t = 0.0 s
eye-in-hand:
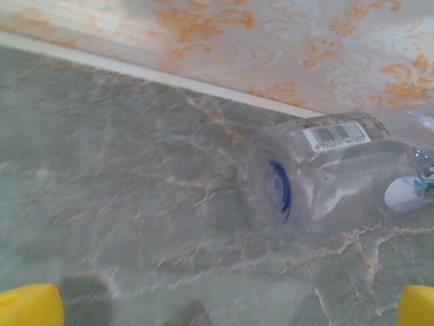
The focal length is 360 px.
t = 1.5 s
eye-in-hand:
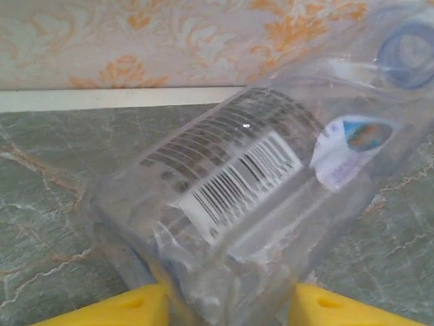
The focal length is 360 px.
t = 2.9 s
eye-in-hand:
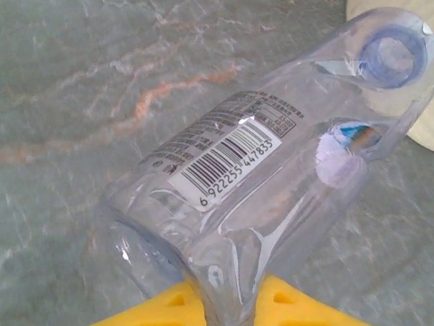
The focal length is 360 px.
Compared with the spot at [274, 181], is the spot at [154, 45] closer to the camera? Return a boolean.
false
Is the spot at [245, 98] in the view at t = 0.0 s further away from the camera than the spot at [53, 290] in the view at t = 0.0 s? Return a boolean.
true
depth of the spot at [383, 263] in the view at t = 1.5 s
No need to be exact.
The spot at [383, 263] in the view at t = 1.5 s appears at a camera distance of 16 centimeters.
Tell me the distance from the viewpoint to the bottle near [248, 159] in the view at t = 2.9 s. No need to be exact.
The distance between the lens and the bottle near [248, 159] in the view at t = 2.9 s is 10 centimeters.
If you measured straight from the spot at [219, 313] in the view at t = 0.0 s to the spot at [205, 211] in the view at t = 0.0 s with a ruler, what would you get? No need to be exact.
distance from the spot at [219, 313] in the view at t = 0.0 s to the spot at [205, 211] in the view at t = 0.0 s is roughly 5 centimeters
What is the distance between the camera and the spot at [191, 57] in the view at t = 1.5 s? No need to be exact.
The camera sees the spot at [191, 57] in the view at t = 1.5 s at a depth of 15 centimeters.
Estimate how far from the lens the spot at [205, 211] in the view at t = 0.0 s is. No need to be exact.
The camera sees the spot at [205, 211] in the view at t = 0.0 s at a depth of 17 centimeters.
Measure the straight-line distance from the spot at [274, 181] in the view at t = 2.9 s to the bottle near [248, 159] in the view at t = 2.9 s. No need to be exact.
Measured point to point, the spot at [274, 181] in the view at t = 2.9 s and the bottle near [248, 159] in the view at t = 2.9 s are 1 centimeter apart.
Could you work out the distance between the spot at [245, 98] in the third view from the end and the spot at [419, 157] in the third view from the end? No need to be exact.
The spot at [245, 98] in the third view from the end and the spot at [419, 157] in the third view from the end are 10 centimeters apart.
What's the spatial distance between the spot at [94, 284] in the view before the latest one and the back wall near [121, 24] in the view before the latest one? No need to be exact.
The straight-line distance between the spot at [94, 284] in the view before the latest one and the back wall near [121, 24] in the view before the latest one is 9 centimeters.
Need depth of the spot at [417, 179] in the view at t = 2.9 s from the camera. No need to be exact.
Along the camera's viewing axis, the spot at [417, 179] in the view at t = 2.9 s is 31 centimeters out.
